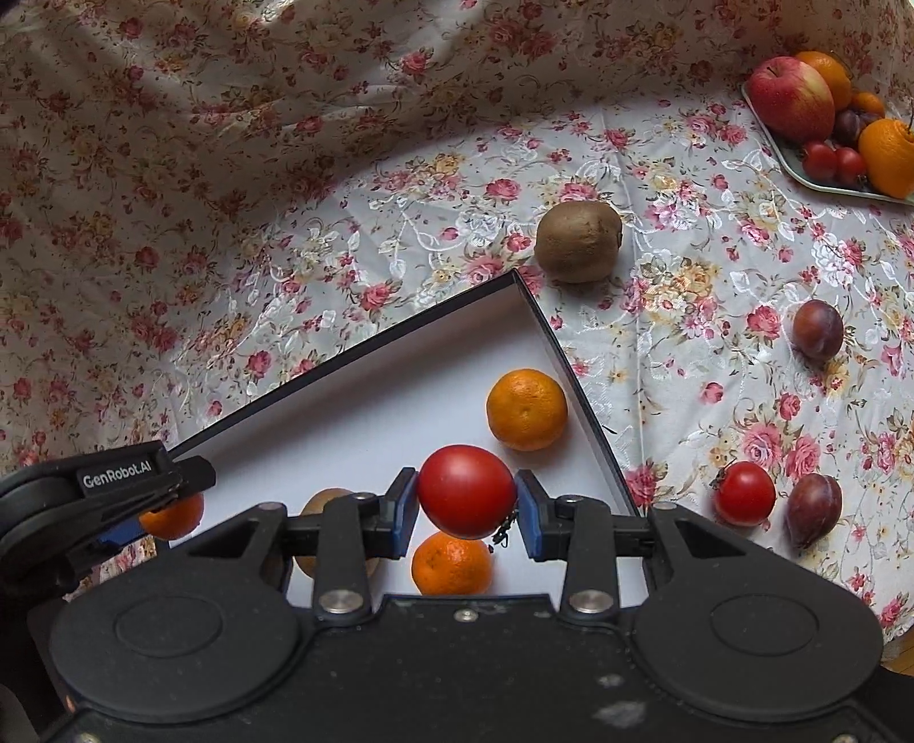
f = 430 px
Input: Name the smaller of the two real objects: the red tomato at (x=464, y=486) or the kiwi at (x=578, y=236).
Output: The red tomato.
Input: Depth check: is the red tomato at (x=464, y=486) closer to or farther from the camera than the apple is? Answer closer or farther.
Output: Closer.
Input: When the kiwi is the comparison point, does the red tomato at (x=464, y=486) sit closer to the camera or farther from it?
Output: Closer.
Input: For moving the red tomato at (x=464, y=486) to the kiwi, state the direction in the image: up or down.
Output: Up.
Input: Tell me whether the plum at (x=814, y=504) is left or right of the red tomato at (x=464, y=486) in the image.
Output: Right.
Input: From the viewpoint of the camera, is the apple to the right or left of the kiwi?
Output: Right.
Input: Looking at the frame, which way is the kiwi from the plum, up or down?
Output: Up.
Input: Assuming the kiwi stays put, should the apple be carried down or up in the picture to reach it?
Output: Down.
